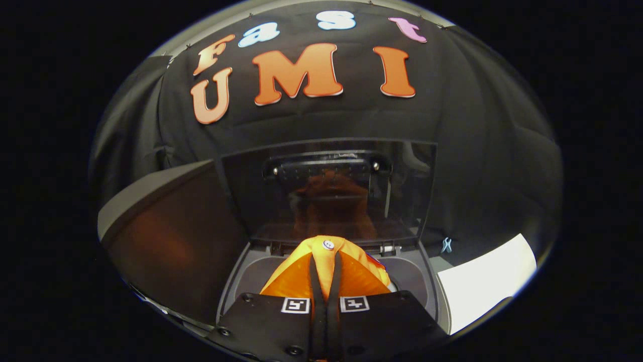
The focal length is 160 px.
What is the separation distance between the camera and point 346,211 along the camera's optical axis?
0.287 m

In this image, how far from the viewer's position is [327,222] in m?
0.301

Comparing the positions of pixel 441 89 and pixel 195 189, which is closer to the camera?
pixel 195 189

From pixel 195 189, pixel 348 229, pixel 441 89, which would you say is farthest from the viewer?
pixel 441 89

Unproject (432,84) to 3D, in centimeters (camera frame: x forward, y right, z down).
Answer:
(48.8, 51.1, -54.3)

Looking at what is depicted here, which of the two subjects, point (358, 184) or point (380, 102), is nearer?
point (358, 184)

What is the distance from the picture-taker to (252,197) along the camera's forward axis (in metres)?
0.296

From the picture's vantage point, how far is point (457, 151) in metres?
0.628

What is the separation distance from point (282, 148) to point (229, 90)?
66.5 centimetres

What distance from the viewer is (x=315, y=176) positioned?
26.4cm

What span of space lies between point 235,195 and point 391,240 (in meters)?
0.340

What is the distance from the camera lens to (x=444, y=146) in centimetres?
62.7

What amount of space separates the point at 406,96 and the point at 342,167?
1.959 ft

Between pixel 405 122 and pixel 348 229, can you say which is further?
pixel 405 122

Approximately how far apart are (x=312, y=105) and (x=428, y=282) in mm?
739

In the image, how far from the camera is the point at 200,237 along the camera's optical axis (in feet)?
0.663

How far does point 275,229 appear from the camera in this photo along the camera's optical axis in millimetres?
319

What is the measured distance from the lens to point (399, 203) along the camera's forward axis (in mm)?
270

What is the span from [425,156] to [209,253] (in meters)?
0.433

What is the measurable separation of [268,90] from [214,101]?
1.031ft

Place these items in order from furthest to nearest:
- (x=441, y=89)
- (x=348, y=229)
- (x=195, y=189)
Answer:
(x=441, y=89) > (x=348, y=229) > (x=195, y=189)

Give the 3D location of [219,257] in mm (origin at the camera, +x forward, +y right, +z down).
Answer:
(237, -214, 169)

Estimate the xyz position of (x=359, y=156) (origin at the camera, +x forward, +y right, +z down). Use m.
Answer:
(0.243, 0.051, -0.048)
